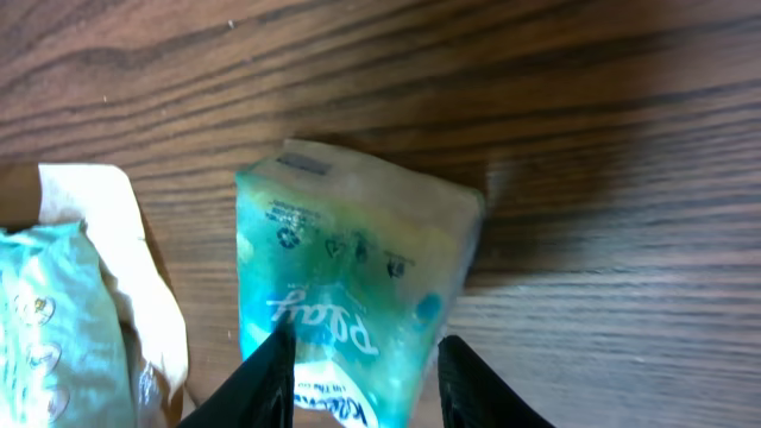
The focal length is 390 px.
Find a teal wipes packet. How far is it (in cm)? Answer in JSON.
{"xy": [358, 230], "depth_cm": 7.8}
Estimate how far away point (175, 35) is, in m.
0.100
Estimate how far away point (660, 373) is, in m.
0.096
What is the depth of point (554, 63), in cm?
7.3
